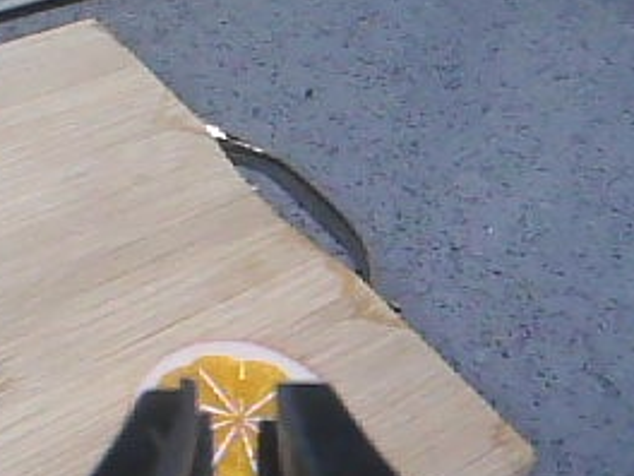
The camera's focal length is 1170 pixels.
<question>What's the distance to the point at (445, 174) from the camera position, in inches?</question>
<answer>approximately 17.2 inches</answer>
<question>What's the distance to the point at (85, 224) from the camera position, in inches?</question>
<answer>approximately 14.5 inches</answer>
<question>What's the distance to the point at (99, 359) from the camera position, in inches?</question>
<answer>approximately 13.0 inches</answer>
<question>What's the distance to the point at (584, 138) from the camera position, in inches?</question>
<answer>approximately 18.3 inches</answer>
